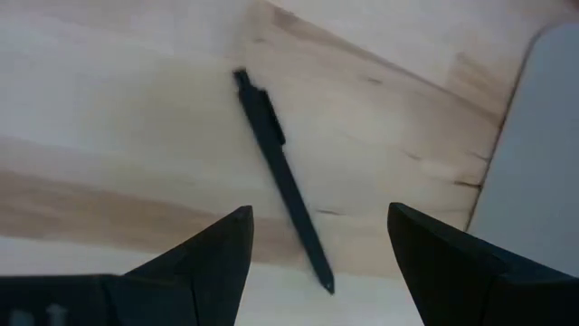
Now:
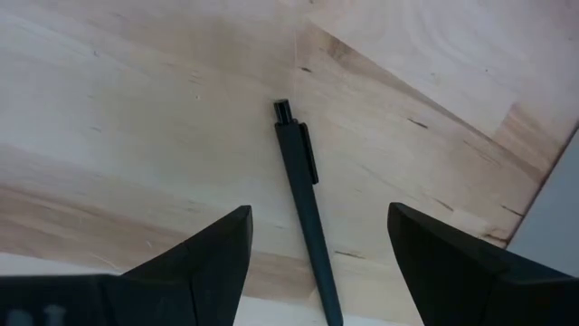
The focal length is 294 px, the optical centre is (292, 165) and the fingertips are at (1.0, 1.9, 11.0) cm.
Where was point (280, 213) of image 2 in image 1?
[255, 176]
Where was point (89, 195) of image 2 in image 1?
[82, 175]
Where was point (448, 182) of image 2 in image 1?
[411, 134]
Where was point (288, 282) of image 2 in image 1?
[274, 245]
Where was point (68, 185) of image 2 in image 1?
[62, 167]
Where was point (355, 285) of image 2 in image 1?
[341, 243]
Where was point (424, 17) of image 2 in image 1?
out of view
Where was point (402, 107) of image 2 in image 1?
[354, 66]
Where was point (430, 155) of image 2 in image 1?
[388, 108]
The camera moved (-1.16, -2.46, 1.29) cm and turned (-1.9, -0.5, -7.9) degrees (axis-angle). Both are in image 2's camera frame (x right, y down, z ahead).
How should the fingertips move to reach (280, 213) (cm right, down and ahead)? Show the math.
In image 1: (255, 176)
Lens distortion: small
With the camera's turn undone = (255, 176) rotated by (1.9, 0.5, 7.9) degrees = (257, 161)
Disparity in y = 161 - 213 = -52 px
Pixels from centre = 161 - 165 = -4 px
Depth = (focal length * move down - pixels from centre * move ahead) / disparity = (294 * (-2.46) - (-4) * 1.29) / (-52) = (-723.24 - (-5.16)) / (-52) = -718.08 / (-52) = 13.8 cm
Right of the camera = (x - centre x) * depth / focal length = (280 - 292) * 13.8 / 294 = -0.6 cm
Down from the camera = (y - centre y) * depth / focal length = (213 - 165) * 13.8 / 294 = 2.3 cm
From the fingertips = (right, down, depth) - fingertips = (-0.6, 2.3, 13.8) - (1.0, 1.9, 11.0) = (-1.6, 0.4, 2.8) cm
Is that point where the fingertips would close? no
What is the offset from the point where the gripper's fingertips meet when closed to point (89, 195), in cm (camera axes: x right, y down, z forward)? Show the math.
In image 1: (82, 175)
Lens distortion: small
With the camera's turn undone = (82, 175) rotated by (1.9, 0.5, 7.9) degrees = (87, 137)
Disparity in y = 137 - 195 = -58 px
Pixels from centre = 137 - 165 = -28 px
Depth = (focal length * move down - pixels from centre * move ahead) / disparity = (294 * (-2.46) - (-28) * 1.29) / (-58) = (-723.24 - (-36.12)) / (-58) = -687.12 / (-58) = 11.8 cm
Right of the camera: about -8.3 cm
Down from the camera: about 1.2 cm
From the fingertips = (right, down, depth) - fingertips = (-8.3, 1.2, 11.8) - (1.0, 1.9, 11.0) = (-9.3, -0.7, 0.8) cm
Is that point where the fingertips would close? no
